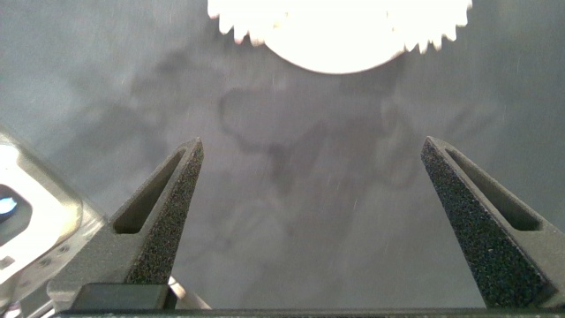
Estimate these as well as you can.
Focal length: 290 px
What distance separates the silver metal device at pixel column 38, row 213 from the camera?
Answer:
roughly 13.0 inches
